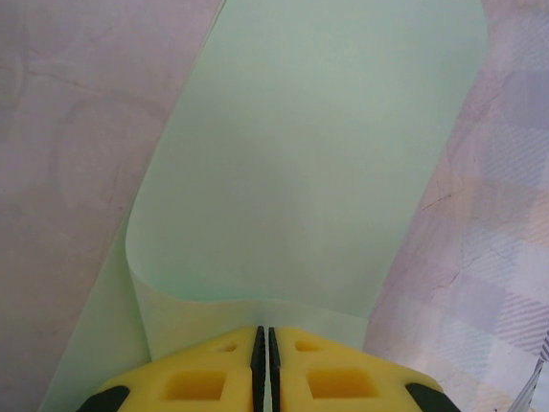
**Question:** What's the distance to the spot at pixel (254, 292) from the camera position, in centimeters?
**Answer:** 8.9 centimeters

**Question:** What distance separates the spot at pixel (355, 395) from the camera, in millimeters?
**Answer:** 71 millimeters

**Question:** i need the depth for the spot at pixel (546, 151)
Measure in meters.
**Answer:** 0.256 meters

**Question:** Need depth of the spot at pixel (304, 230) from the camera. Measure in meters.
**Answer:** 0.096 meters

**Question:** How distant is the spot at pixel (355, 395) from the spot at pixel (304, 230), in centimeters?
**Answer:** 3.9 centimeters

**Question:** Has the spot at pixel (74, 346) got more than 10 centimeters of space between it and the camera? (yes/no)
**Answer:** no

